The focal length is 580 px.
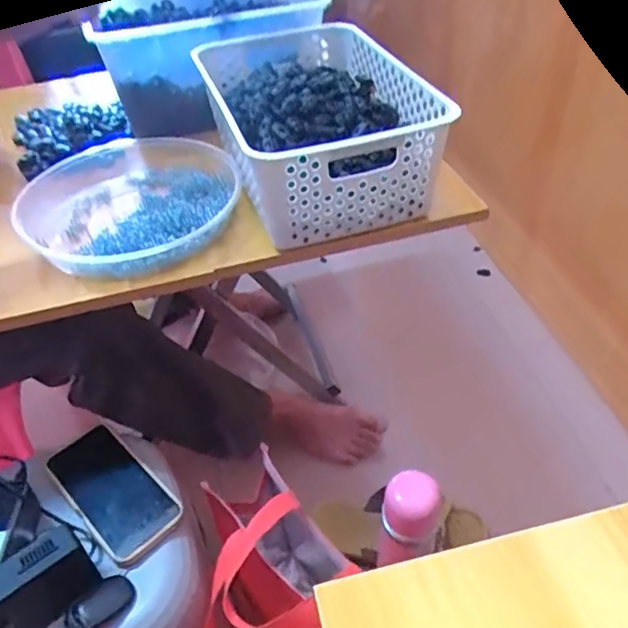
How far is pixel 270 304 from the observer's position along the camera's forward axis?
1322mm

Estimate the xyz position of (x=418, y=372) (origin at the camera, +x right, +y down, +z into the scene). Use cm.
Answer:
(24.5, 13.6, 136.5)

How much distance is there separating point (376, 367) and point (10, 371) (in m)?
0.85

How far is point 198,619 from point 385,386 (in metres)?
0.87

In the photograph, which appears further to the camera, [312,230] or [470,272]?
[470,272]

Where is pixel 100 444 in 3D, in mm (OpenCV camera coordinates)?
(-236, 144, 643)

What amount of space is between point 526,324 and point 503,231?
21.5 cm

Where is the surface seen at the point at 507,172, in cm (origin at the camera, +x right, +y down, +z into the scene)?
(40.3, -29.5, 121.4)

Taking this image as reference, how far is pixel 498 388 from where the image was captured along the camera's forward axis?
4.439ft

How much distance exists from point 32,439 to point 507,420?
101.5 cm

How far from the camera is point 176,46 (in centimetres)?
63.8

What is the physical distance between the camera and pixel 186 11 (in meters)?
0.85

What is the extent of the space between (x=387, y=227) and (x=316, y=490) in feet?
1.72

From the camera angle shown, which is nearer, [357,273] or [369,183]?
[369,183]

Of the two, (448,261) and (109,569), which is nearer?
(109,569)

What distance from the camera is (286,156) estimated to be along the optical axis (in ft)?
1.60

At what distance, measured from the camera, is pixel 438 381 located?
4.487 ft

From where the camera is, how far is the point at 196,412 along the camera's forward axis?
0.85m

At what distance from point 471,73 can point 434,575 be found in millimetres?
1144

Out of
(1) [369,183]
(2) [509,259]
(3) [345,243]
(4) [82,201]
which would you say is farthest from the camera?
(2) [509,259]

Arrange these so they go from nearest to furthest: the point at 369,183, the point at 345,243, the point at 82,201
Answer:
the point at 369,183, the point at 345,243, the point at 82,201

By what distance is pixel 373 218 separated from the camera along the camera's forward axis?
569 millimetres

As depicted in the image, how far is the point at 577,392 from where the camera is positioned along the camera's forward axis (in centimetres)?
129.8
